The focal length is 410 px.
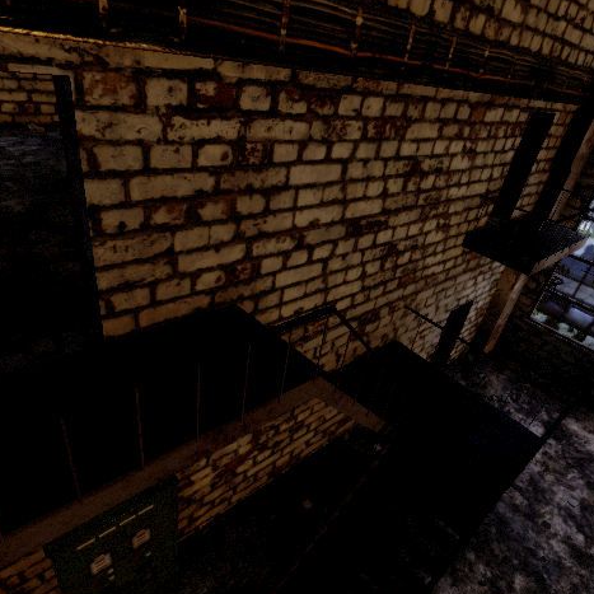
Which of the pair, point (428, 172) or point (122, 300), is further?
point (428, 172)

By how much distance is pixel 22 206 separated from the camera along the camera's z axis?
19.9 feet

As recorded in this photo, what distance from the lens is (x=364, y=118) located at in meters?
4.65

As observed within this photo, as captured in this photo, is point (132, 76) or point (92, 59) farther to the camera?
point (132, 76)

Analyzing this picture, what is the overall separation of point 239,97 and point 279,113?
1.55ft

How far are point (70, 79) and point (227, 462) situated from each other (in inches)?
211

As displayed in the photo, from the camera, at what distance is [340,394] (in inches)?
172

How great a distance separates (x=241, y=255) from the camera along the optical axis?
173 inches

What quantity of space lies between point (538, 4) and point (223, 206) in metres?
5.63

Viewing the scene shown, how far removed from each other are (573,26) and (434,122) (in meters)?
3.67

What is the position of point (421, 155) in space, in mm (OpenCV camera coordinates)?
(1742, -1977, 5739)

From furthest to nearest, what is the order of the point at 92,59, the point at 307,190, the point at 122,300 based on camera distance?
the point at 307,190, the point at 122,300, the point at 92,59

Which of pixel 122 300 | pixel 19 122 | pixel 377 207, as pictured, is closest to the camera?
pixel 122 300

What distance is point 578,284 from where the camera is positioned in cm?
1876

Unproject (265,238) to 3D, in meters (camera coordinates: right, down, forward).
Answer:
(-0.36, -0.65, 4.52)

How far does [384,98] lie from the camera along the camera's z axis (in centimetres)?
471

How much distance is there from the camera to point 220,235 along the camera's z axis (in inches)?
161

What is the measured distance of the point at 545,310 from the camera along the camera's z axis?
45.9 feet

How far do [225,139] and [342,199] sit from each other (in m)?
1.88

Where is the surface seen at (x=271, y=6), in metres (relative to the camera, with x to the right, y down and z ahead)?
(-0.21, -2.30, 3.25)

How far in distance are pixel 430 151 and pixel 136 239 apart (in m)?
4.32

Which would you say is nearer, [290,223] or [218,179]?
[218,179]

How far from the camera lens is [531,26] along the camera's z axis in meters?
5.99
